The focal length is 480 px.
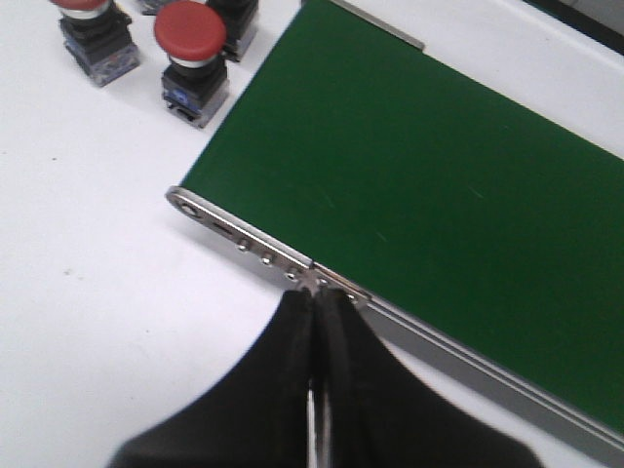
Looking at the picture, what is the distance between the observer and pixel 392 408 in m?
0.069

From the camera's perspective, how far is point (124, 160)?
0.309m

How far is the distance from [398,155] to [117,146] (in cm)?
18.1

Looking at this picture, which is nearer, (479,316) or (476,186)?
(479,316)

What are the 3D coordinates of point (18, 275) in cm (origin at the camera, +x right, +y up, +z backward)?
(-16.9, -3.6, -27.6)

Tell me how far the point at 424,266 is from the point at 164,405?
161 millimetres

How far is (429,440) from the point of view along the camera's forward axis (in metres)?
0.061

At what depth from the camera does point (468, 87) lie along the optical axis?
289 millimetres

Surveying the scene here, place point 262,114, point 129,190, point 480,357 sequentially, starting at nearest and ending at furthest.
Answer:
1. point 480,357
2. point 262,114
3. point 129,190

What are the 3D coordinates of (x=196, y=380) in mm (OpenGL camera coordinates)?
(-66, -96, -273)

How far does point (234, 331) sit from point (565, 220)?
0.200 metres

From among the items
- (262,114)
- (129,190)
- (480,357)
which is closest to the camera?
(480,357)

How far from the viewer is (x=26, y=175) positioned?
11.67 inches

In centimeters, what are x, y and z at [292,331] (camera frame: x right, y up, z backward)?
(-0.4, -2.5, -9.9)

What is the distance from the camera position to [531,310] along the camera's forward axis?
247mm

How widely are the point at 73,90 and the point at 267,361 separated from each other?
0.299 metres

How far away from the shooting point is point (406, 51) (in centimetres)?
29.1

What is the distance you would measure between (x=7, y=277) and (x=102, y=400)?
90 millimetres

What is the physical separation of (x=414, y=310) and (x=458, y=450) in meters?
0.182

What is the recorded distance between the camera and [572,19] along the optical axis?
0.424 metres

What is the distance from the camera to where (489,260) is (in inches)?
9.97

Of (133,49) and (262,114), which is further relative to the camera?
(133,49)

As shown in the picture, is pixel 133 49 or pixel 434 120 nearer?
pixel 434 120
